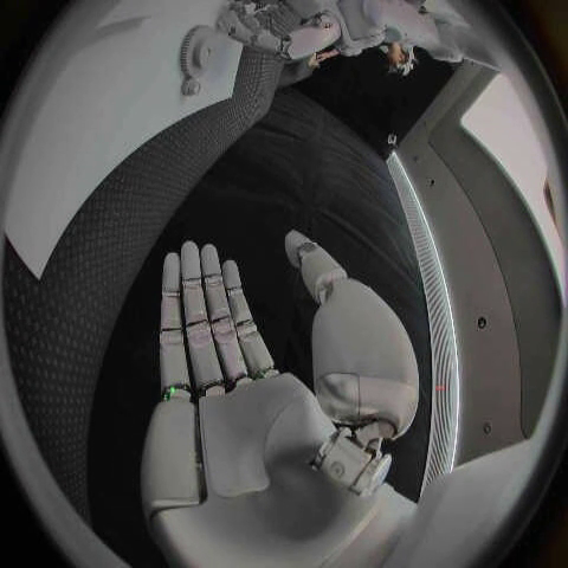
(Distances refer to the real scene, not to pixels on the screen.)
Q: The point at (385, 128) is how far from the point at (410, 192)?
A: ~1.04m
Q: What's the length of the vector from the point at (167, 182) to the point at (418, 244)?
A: ~2.17m
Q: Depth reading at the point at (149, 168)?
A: ~0.14m
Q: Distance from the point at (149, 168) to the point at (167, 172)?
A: ~0.04m
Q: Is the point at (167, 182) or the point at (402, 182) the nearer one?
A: the point at (167, 182)
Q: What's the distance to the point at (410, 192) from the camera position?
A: ~1.63m
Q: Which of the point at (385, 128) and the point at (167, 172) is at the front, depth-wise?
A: the point at (167, 172)
